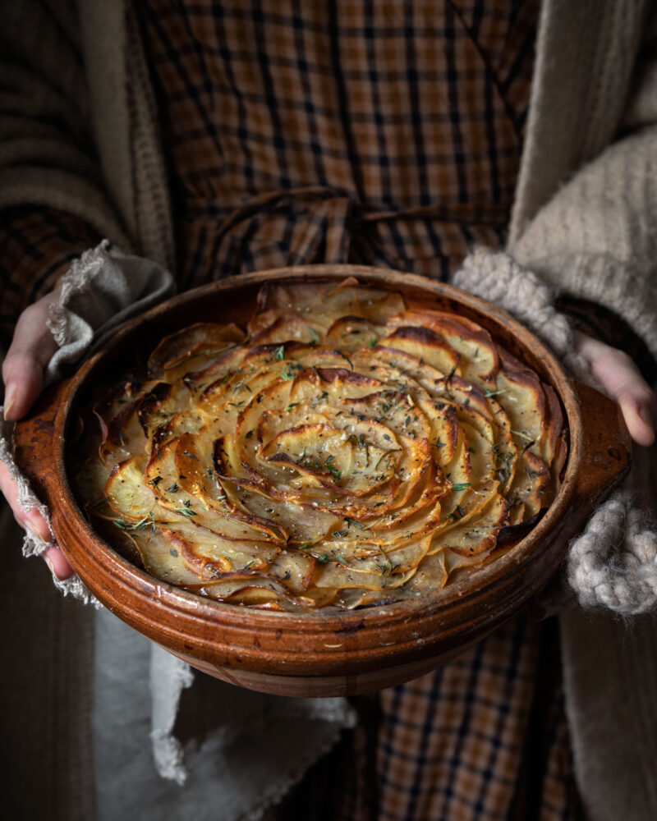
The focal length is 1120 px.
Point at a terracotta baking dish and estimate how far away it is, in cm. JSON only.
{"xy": [319, 635], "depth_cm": 56.0}
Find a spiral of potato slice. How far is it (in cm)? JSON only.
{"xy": [323, 452], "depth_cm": 66.9}
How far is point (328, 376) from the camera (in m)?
0.709
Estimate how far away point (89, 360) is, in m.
0.706
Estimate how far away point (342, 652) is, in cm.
56.2
